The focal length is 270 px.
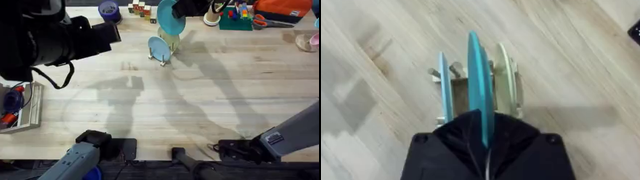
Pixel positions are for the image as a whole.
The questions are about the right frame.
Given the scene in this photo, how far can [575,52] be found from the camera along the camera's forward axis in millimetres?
397

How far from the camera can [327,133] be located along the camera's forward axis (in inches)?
16.41

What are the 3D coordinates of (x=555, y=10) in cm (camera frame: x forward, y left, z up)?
(40.5, -11.5, 12.0)

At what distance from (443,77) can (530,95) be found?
15.8cm

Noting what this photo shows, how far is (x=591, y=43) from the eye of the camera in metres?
0.396

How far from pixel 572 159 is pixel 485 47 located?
209 millimetres

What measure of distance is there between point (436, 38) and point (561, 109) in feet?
0.716

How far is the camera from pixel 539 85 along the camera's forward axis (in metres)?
0.397

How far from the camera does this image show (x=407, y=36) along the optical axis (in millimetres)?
420

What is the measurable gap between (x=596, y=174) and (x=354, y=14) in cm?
44.4

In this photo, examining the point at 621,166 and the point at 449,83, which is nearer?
the point at 449,83

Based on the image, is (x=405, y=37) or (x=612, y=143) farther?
(x=405, y=37)

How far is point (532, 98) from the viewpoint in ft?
1.298

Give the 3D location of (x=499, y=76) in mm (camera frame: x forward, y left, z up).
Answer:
(347, -26, 18)

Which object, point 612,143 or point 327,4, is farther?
point 327,4

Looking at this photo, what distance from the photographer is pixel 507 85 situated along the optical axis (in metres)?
0.284

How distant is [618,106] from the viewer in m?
0.384
